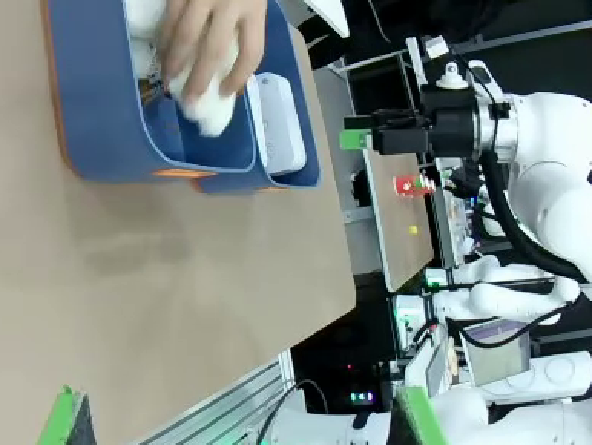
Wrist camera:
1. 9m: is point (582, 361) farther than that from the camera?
no
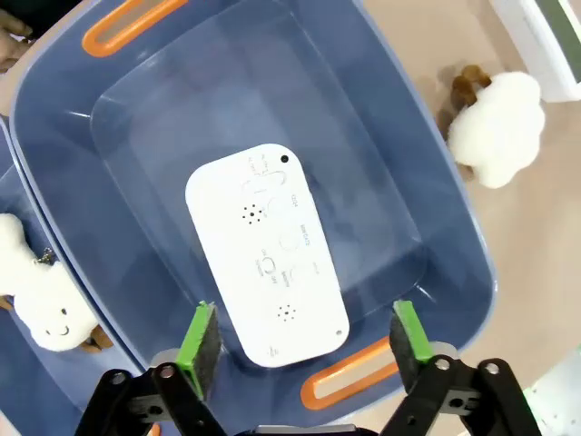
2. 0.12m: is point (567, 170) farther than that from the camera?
yes
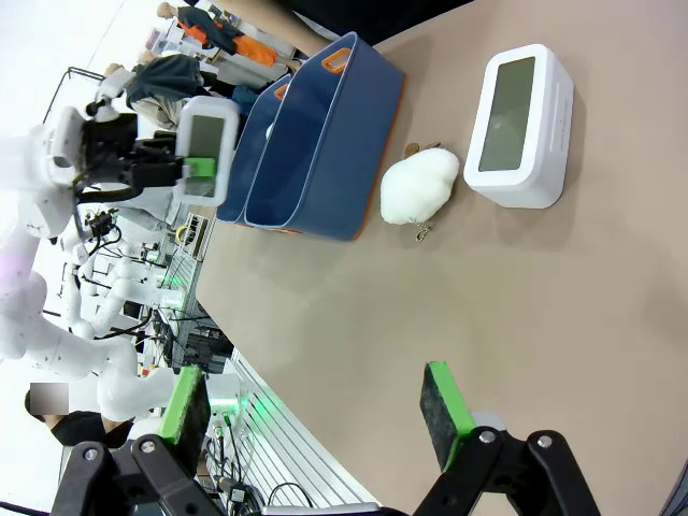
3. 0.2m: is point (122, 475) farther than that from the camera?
no
